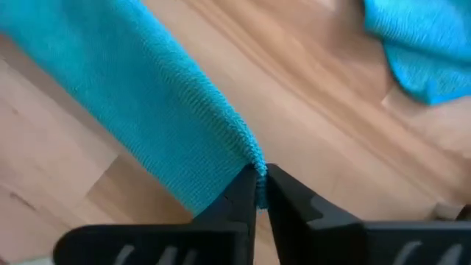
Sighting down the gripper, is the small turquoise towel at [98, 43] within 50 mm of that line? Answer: nope
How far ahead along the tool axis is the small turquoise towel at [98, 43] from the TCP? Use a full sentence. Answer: Along the tool axis, the small turquoise towel at [98, 43] sits beyond the tool tip by 6.4 cm.
